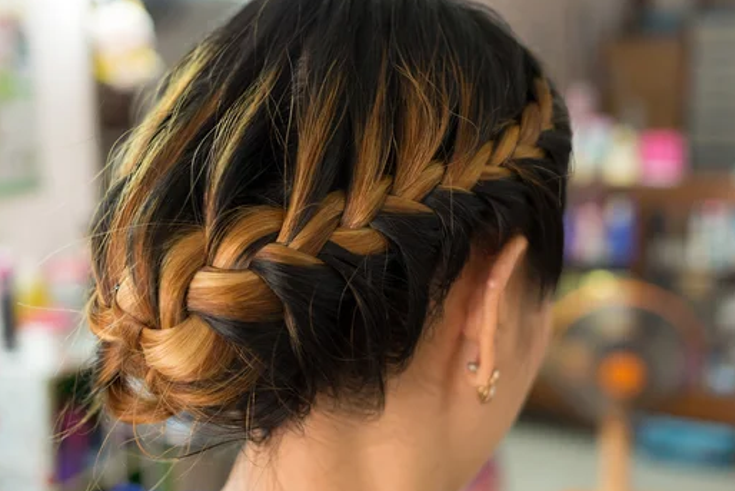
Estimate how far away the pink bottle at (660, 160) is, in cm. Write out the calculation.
Edges: (663, 128), (662, 186)
Actual span ≈ 18.8 cm
Apparent span = √((663 − 662)² + (186 − 128)²) = 58 px
Focal length ≈ 820 px
Distance from the camera = focal length × actual span / apparent span = 820 × 18.8 / 58 = 265.8 cm
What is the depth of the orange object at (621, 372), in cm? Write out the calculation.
Edges: (621, 351), (621, 400)
Actual span ≈ 12.5 cm
Apparent span = 400 − 351 = 49 px
Distance from the camera = focal length × actual span / apparent span = 820 × 12.5 / 49 = 209.2 cm
